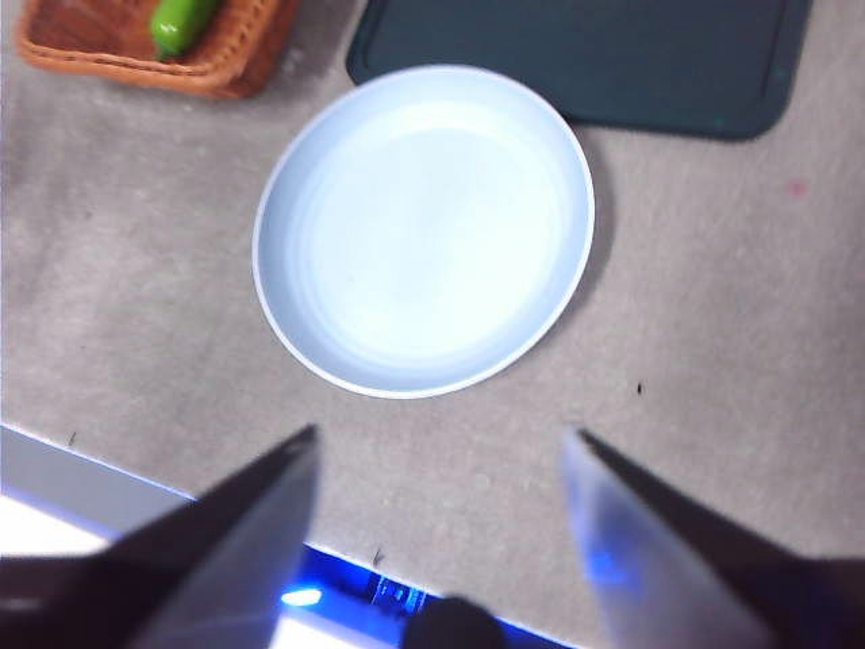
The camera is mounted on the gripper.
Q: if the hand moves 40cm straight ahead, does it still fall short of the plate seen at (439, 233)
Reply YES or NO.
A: NO
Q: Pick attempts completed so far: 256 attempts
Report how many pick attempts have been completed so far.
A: 256 attempts
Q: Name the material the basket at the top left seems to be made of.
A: Woven wicker or rattan
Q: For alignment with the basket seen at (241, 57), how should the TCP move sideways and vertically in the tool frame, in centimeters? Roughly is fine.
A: left: 12, up: 9
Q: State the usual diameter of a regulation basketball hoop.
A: About 46 cm (18 inches)
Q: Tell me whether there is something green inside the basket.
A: Yes, there is.
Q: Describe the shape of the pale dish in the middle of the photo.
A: The pale dish is round.
